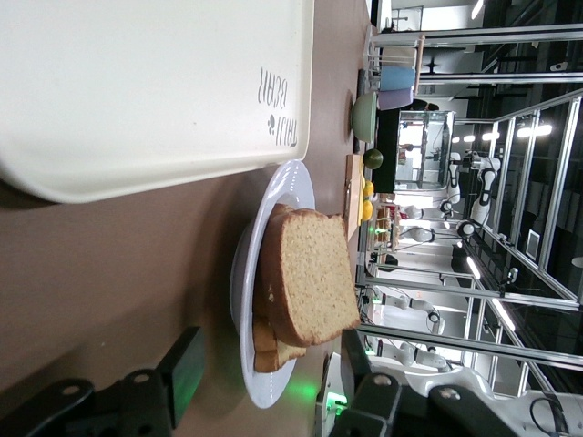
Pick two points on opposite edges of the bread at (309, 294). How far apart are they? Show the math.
True size ≈ 10.4 cm
Endpoints: (295, 210), (317, 343)
Size in pixels = √((317 - 295)² + (343 - 210)²) = 135 px
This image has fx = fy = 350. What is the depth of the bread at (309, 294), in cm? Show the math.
Distance = focal length × true size / size in pixels = 350 × 10.4 / 135 = 27.0 cm
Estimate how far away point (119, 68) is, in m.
0.150
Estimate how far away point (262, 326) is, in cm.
26.8
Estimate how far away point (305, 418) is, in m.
0.645
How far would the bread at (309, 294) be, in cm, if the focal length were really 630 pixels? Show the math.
Distance = focal length × true size / size in pixels = 630 × 10.4 / 135 = 48.5 cm
